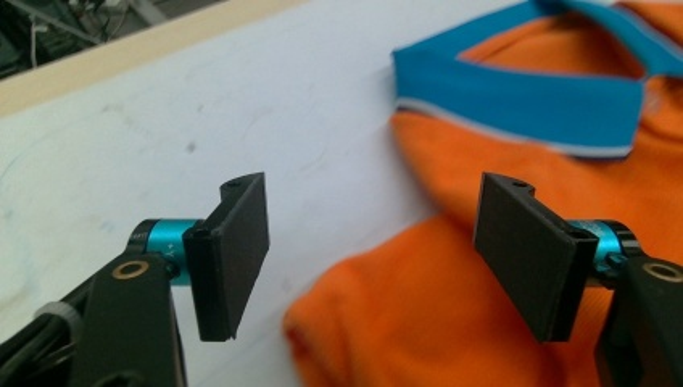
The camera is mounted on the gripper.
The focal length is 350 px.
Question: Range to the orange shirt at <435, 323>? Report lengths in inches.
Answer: roughly 5.6 inches

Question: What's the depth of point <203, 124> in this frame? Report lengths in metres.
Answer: roughly 0.212 metres

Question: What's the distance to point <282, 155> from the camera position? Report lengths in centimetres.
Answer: roughly 19.8 centimetres

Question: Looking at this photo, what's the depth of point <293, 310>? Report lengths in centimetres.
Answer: roughly 14.3 centimetres

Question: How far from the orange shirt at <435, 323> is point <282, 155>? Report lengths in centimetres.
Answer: roughly 11.7 centimetres

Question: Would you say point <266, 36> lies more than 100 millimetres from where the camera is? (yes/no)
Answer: yes

